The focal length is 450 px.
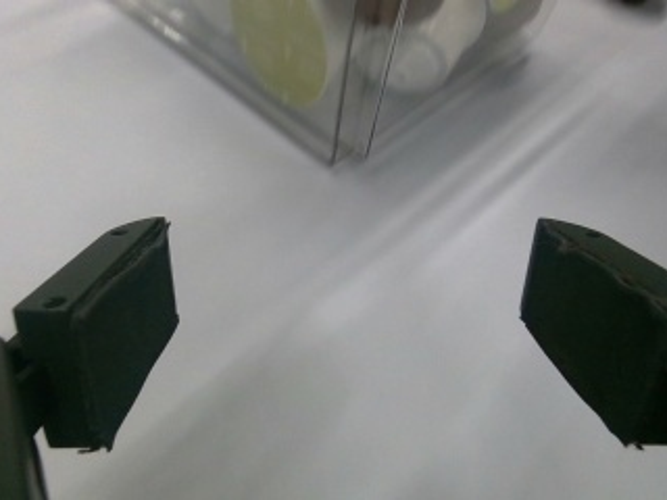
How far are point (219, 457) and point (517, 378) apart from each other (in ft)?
0.31

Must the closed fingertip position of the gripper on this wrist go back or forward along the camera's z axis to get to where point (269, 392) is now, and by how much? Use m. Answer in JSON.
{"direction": "forward", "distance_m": 0.023}

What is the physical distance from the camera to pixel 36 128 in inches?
7.14

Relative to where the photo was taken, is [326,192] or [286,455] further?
[326,192]

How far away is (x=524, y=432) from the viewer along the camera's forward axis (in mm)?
136

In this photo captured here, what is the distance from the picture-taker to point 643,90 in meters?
0.24

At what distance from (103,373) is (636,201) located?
0.21m

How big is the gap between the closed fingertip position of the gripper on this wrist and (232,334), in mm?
56

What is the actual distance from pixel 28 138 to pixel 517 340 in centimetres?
20.1

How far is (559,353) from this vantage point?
0.09m

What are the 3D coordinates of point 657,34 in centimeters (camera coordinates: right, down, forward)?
(19.2, -12.8, 27.1)

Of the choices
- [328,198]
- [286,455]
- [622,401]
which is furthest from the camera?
[328,198]

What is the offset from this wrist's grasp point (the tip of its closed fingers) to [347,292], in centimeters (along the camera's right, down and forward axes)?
(-0.2, 1.3, 4.3)

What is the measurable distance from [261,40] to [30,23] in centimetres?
13.2

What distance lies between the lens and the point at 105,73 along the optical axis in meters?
0.20

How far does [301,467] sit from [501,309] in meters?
0.08

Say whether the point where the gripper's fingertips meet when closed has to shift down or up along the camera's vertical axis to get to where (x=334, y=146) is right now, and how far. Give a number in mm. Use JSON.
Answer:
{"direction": "up", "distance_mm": 43}

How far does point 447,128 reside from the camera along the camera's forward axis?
0.20m

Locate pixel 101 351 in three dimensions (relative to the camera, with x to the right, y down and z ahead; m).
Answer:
(-0.037, 0.016, 0.070)

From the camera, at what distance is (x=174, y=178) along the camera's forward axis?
0.572ft

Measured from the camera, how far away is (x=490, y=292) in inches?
6.33

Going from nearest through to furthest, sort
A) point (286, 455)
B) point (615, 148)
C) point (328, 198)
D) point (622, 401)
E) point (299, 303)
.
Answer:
point (622, 401) < point (286, 455) < point (299, 303) < point (328, 198) < point (615, 148)

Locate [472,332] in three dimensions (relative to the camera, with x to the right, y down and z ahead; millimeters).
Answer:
(46, 27, 152)

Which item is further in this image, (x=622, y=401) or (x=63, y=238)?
(x=63, y=238)

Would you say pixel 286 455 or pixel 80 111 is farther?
pixel 80 111

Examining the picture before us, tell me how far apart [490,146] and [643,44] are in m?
0.14

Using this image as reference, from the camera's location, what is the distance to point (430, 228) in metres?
0.17
